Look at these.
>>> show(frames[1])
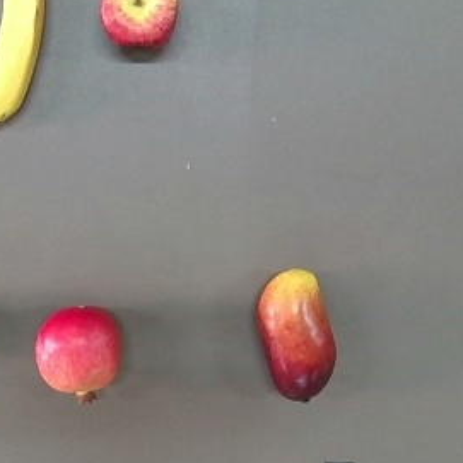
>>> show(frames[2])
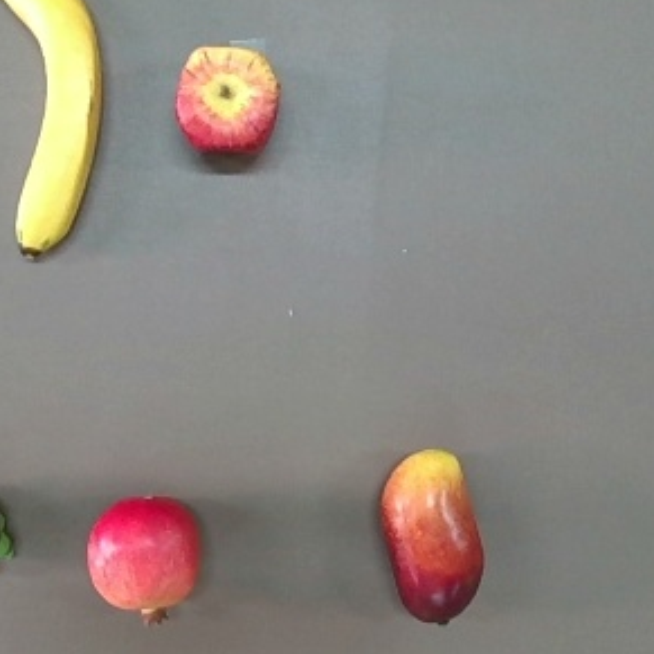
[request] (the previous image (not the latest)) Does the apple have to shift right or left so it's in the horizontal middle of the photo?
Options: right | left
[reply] right
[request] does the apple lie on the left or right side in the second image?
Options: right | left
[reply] left
